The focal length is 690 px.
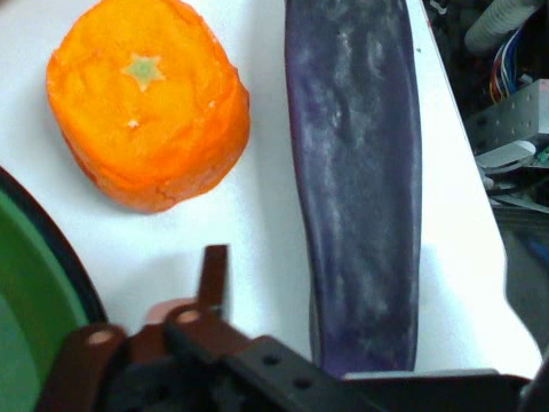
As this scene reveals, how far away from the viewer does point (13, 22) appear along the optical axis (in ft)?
0.755

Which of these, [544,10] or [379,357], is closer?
[379,357]

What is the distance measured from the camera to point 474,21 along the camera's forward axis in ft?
2.227

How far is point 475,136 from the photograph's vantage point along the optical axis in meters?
0.648

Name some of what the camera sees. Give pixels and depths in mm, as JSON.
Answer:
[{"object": "dark aubergine", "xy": [356, 156], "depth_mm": 210}]

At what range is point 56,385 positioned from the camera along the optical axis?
11.7 centimetres

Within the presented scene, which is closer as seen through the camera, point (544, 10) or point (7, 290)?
point (7, 290)

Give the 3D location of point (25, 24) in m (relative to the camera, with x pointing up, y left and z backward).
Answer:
(0.061, 0.084, -0.230)

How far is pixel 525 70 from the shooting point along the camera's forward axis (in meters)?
0.617

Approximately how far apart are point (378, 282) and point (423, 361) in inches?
1.70

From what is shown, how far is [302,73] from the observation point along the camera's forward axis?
20.9cm

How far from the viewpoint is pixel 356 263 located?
0.208 metres

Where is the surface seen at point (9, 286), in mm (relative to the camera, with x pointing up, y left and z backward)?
(-24, 80, -208)

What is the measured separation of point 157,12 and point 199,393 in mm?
106

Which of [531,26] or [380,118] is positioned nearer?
[380,118]

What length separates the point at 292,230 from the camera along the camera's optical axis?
0.771 feet

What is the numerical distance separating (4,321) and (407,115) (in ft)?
0.456

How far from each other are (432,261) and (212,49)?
0.107 meters
